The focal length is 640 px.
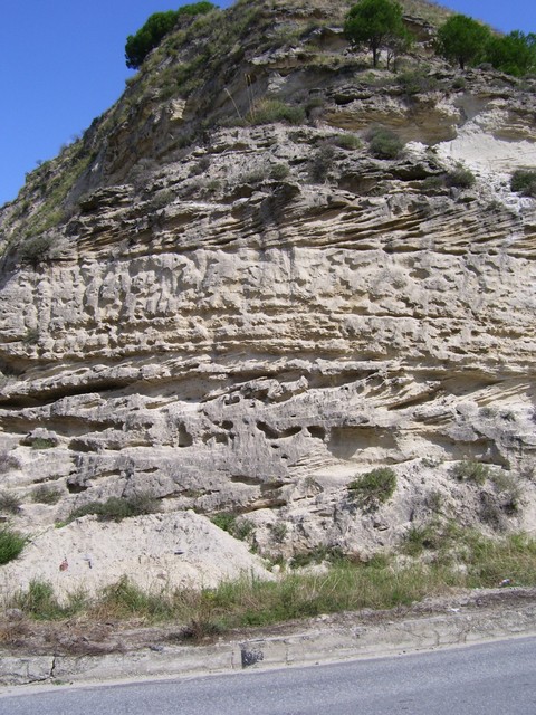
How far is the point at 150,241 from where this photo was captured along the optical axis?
37.4ft

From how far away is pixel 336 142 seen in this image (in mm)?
12430

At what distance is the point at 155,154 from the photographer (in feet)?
53.1

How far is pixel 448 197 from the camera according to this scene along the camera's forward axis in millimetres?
11164

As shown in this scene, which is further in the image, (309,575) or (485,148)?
(485,148)

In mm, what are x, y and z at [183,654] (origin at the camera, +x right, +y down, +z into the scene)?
(-740, 2603, 5629)

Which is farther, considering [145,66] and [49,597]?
[145,66]

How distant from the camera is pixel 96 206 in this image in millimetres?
12547

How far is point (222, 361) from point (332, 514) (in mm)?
2987

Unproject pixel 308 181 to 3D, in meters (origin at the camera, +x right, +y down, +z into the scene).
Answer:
(0.73, -3.16, 11.51)

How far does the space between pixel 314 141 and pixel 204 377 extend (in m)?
5.44

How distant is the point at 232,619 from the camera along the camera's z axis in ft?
20.4

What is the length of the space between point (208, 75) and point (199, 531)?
12821mm

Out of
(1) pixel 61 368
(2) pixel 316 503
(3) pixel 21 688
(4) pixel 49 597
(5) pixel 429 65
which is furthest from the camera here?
(5) pixel 429 65

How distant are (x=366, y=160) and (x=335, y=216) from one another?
150cm

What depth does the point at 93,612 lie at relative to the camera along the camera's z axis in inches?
261

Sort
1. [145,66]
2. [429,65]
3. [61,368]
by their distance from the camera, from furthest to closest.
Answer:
[145,66], [429,65], [61,368]

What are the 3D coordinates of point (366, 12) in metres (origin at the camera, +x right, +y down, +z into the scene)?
(2.32, -8.08, 15.03)

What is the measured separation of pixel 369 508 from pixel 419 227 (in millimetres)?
4881

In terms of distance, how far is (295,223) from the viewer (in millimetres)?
10836

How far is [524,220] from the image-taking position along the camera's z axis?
1085 cm

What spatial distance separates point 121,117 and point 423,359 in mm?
14040
